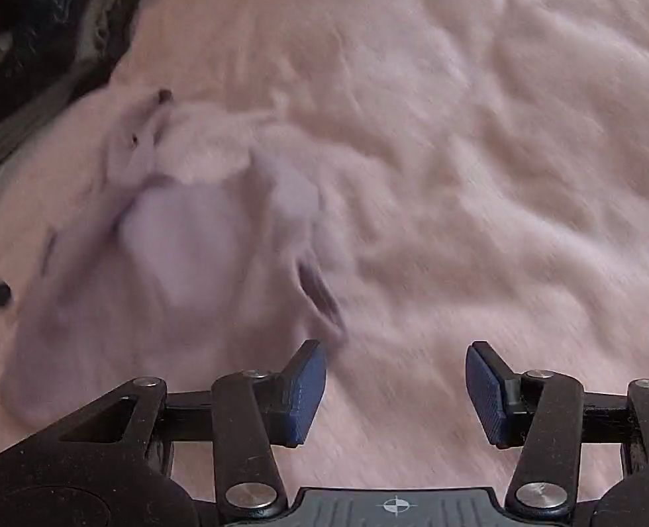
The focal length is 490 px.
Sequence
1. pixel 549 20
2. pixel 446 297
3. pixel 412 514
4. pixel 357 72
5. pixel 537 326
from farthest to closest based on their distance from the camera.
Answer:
pixel 357 72 > pixel 549 20 > pixel 446 297 > pixel 537 326 > pixel 412 514

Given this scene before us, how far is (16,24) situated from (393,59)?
18.88 inches

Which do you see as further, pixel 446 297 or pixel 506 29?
pixel 506 29

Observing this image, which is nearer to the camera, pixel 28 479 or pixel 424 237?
pixel 28 479

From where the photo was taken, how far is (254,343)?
0.910ft

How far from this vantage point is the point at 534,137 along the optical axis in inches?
10.42

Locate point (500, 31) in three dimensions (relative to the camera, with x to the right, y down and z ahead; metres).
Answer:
(0.123, -0.168, 0.314)

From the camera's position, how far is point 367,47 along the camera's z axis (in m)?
0.35

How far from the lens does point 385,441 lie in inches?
8.93

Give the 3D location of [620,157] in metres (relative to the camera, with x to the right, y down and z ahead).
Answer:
(0.163, -0.059, 0.236)

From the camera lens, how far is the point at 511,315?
0.23m

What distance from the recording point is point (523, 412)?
0.289ft

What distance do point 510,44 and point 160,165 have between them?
0.30 m

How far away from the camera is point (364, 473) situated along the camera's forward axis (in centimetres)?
22.3

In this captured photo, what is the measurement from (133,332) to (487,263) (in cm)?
22.3

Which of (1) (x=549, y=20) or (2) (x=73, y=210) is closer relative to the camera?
(1) (x=549, y=20)

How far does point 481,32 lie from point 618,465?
0.30 m

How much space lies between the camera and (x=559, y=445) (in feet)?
0.22

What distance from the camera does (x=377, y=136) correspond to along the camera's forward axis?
321mm

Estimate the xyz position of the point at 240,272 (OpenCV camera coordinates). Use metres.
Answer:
(-0.051, 0.006, 0.300)

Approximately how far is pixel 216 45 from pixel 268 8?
2.52 inches

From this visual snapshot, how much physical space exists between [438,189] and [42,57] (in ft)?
1.71

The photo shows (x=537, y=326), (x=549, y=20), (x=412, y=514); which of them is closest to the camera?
(x=412, y=514)
